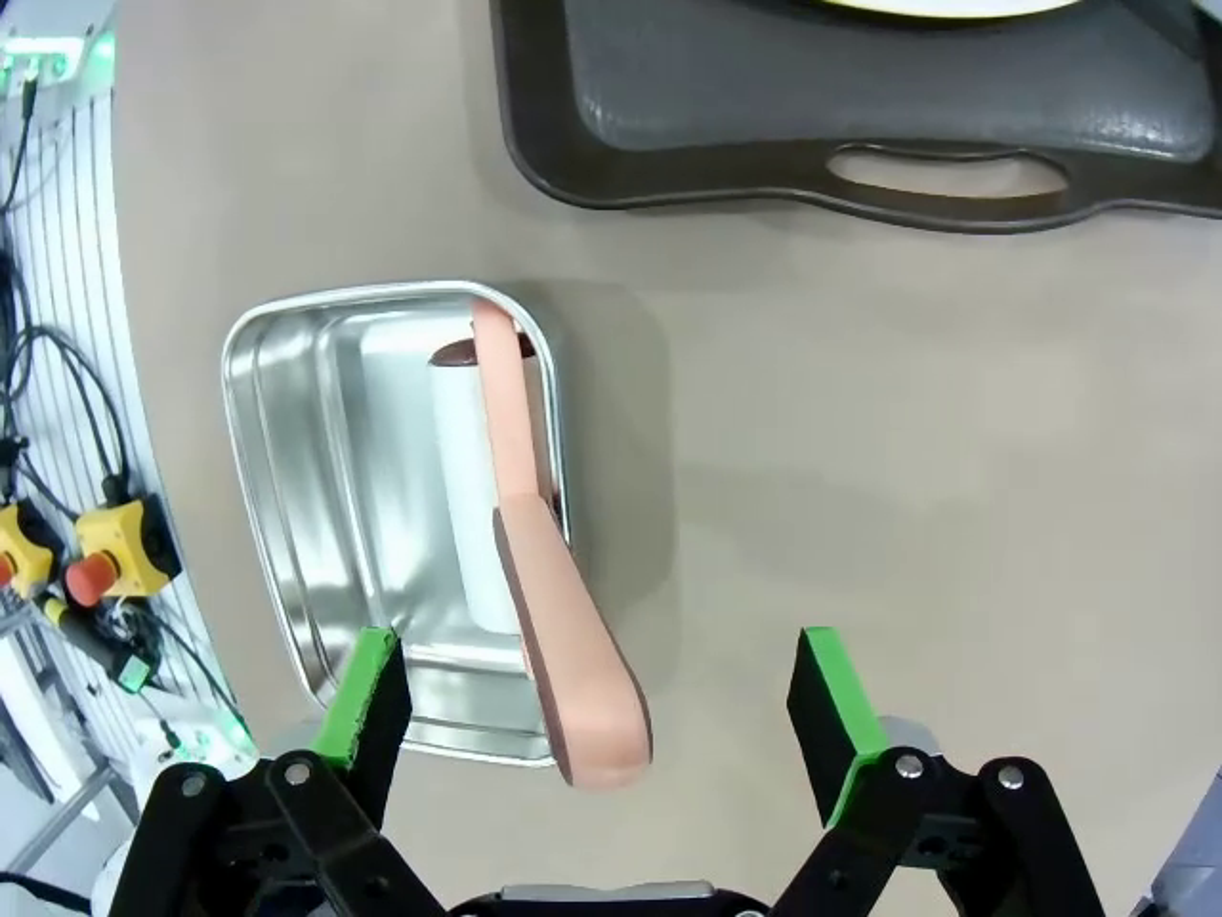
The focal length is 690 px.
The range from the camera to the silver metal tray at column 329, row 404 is 279 mm.
